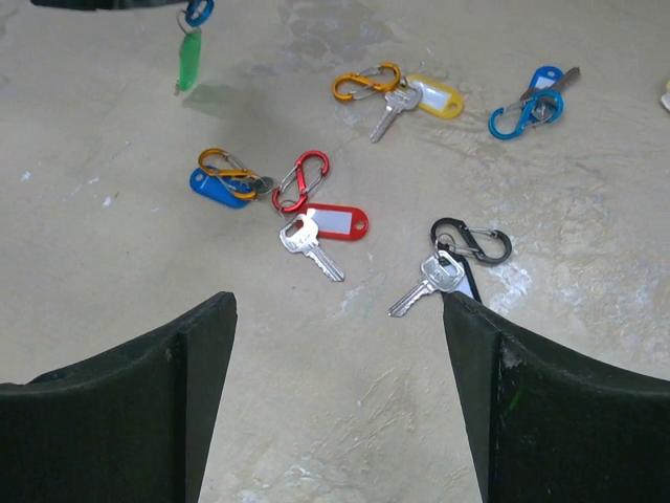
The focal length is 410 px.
Question: depth of the keys at pixel column 311, row 243
I need it in millimetres.
Answer: 270 millimetres

Question: how far away is the keys at pixel column 311, row 243 from pixel column 621, row 363
I need it in millimetres.
Answer: 200 millimetres

Question: Please report the distance between the lens and pixel column 4, row 310. I need it in millimetres.
Answer: 275 millimetres

Question: Who's farther from the camera here, pixel column 644, row 69 or pixel column 621, row 363?
Answer: pixel column 644, row 69

Question: Depth-wise, which is further back, pixel column 207, row 419 or pixel column 296, row 355?
Answer: pixel column 296, row 355

Question: In the actual world, pixel column 4, row 310 is how far from pixel column 296, row 355? I need it in millimetres.
Answer: 203 millimetres

Question: Would pixel column 437, row 209 be more than 400 millimetres from the camera in this shot?
Answer: no

